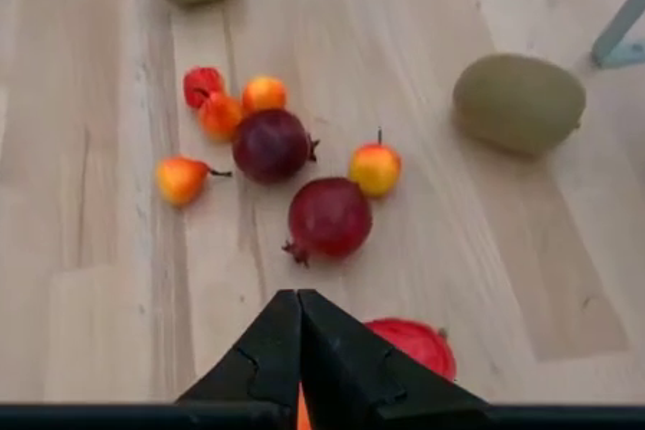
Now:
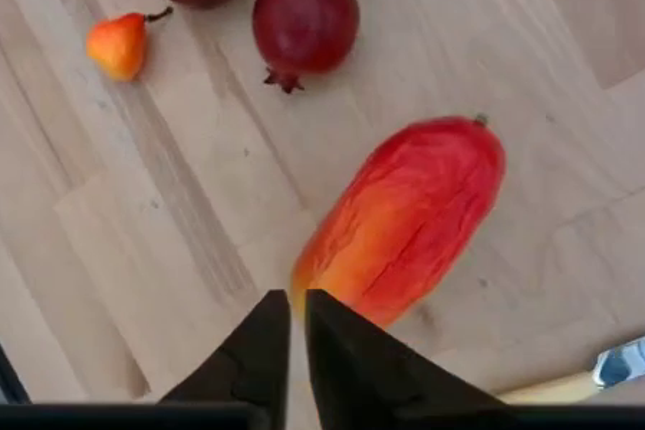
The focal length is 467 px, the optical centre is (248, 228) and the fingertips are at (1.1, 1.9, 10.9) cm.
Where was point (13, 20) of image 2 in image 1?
[107, 130]
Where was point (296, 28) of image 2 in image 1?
[323, 218]
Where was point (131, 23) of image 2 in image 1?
[198, 168]
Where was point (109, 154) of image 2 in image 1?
[126, 254]
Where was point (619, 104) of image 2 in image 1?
[547, 374]
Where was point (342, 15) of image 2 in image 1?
[359, 223]
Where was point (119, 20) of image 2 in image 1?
[191, 162]
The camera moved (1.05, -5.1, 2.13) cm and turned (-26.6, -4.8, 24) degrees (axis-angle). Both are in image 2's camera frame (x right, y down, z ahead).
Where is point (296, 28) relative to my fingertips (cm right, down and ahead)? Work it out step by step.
Same point in image 1: (323, 218)
Lens distortion: small
Corrected for the turn = (323, 218) rotated by (26.6, 4.8, -24) degrees = (315, -60)
Parallax in y = -60 − 28 = -88 px
Pixels from centre = -60 − 228 = -288 px
Depth = (focal length × move down − pixels from centre × move ahead) / parallax = (467 × (-5.1) − (-288) × 2.13) / (-88) = (-2381.7 − (-613.44)) / (-88) = -1768.26 / (-88) = 20.1 cm
Right of the camera = (x − centre x) × depth / focal length = (296 − 248) × 20.1 / 467 = 2.1 cm
Down from the camera = (y − centre y) × depth / focal length = (28 − 228) × 20.1 / 467 = -8.6 cm
From the fingertips = (right, down, depth) − fingertips = (2.1, -8.6, 20.1) − (1.1, 1.9, 10.9) = (1.0, -10.5, 9.2) cm
Between the fingers? no
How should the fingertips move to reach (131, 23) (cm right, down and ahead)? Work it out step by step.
Same point in image 1: (198, 168)
Lens distortion: small
Corrected for the turn = (198, 168) rotated by (26.6, 4.8, -24) degrees = (158, -53)
Parallax in y = -53 − 23 = -76 px
Pixels from centre = -53 − 228 = -281 px
Depth = (focal length × move down − pixels from centre × move ahead) / parallax = (467 × (-5.1) − (-281) × 2.13) / (-76) = (-2381.7 − (-598.53)) / (-76) = -1783.17 / (-76) = 23.5 cm
Right of the camera = (x − centre x) × depth / focal length = (131 − 248) × 23.5 / 467 = -5.9 cm
Down from the camera = (y − centre y) × depth / focal length = (23 − 228) × 23.5 / 467 = -10.3 cm
From the fingertips = (right, down, depth) − fingertips = (-5.9, -10.3, 23.5) − (1.1, 1.9, 10.9) = (-7.0, -12.2, 12.6) cm
Between the fingers? no
